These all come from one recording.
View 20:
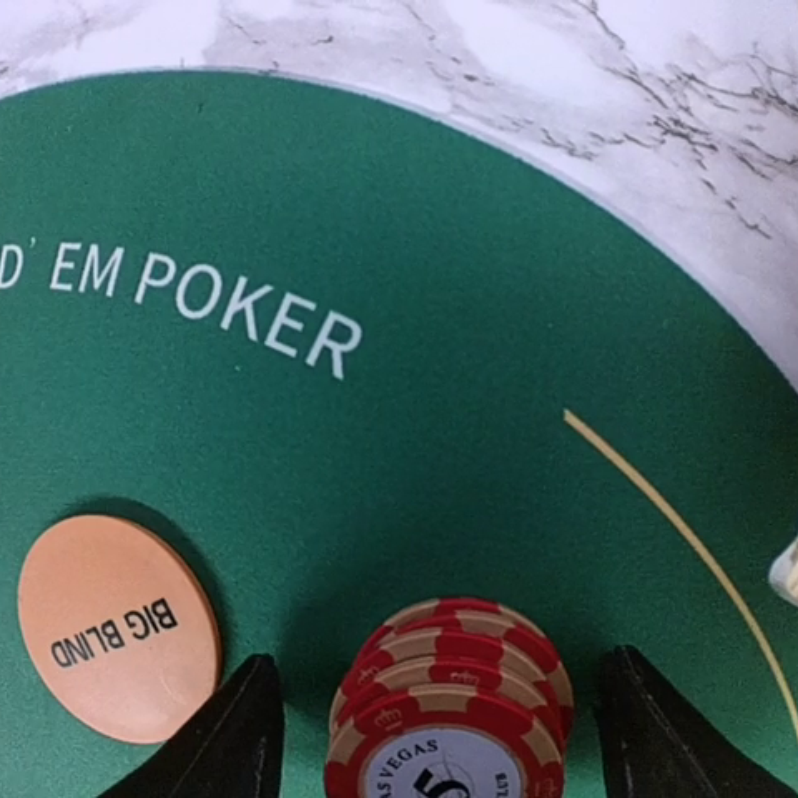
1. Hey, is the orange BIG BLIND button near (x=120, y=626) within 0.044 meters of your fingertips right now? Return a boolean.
False
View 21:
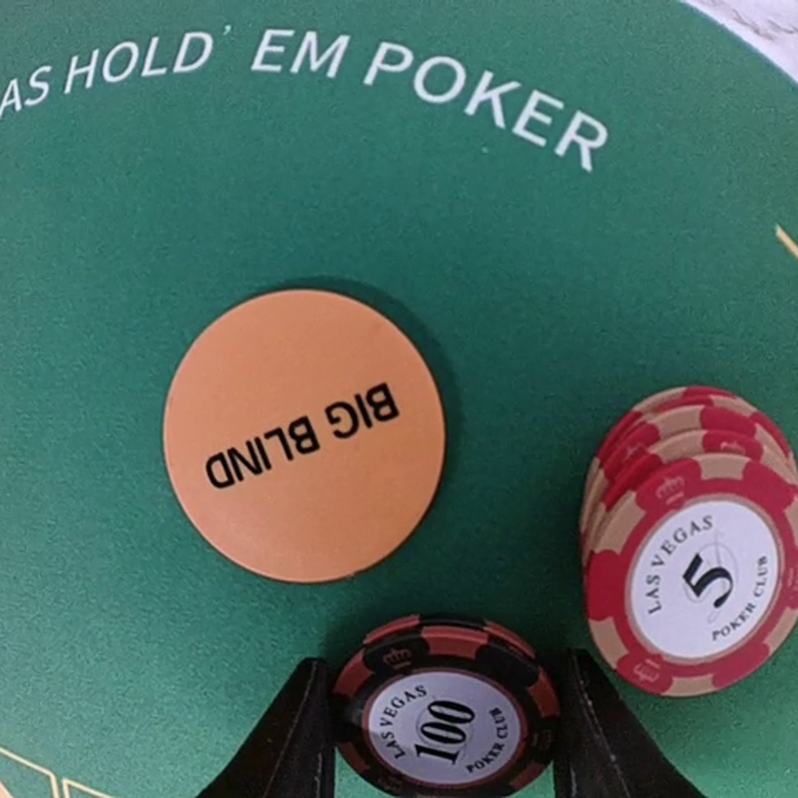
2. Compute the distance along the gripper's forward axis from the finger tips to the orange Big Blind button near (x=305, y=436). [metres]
0.018 meters.
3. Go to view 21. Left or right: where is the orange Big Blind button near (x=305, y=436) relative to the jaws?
Left.
